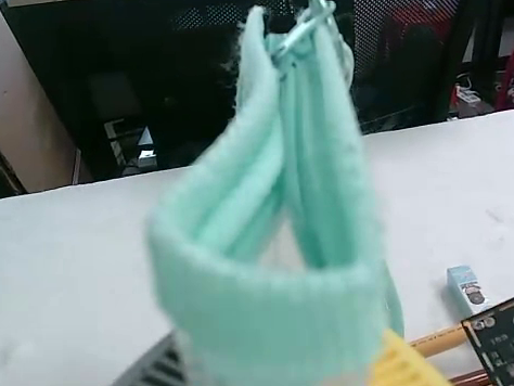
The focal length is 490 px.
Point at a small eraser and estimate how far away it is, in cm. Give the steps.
Position in the image: (465, 292)
Edge pixels: (452, 296), (478, 282)
Apparent size = sqrt((478 - 452)**2 + (296 - 282)**2) = 30 px
Physical size ~ 2.1 cm
Distance = focal length * physical size / apparent size = 490 * 2.1 / 30 = 34.3 cm
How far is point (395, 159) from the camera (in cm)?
50.4
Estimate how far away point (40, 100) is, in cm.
140.2
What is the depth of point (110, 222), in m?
0.457
